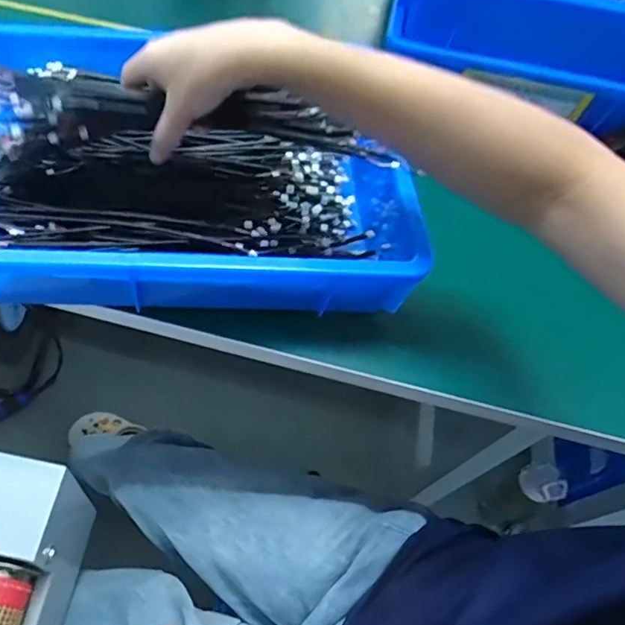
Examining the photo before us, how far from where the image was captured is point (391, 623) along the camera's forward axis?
0.434m

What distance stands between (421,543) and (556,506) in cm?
62.1

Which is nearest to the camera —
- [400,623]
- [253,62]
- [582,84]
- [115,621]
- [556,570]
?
[253,62]

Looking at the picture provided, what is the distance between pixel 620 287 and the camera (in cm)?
33.5

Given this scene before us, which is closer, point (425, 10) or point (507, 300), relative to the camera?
point (507, 300)

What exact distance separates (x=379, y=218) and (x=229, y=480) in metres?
0.328

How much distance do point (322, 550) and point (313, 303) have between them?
0.856 ft

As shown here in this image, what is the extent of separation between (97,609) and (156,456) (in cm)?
17.8

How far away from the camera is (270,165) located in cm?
47.1

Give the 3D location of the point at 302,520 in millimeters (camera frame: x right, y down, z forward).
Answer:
(-15, 219, 547)

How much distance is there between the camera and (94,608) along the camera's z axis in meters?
0.536

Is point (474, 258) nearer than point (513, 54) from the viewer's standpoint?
Yes

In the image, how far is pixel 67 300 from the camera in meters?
0.401

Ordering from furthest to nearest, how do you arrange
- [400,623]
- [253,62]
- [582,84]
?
[582,84] → [400,623] → [253,62]

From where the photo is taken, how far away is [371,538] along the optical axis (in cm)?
52.1

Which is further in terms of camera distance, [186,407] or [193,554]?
[186,407]

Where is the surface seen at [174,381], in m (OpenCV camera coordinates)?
(-0.312, 0.157, 1.125)

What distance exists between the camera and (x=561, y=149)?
0.350 meters

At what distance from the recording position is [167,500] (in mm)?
584

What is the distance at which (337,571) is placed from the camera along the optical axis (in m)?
0.508

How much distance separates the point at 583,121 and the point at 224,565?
1.997 ft

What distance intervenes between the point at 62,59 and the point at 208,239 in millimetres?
281

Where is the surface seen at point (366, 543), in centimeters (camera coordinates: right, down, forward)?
(4.8, 22.7, 51.9)
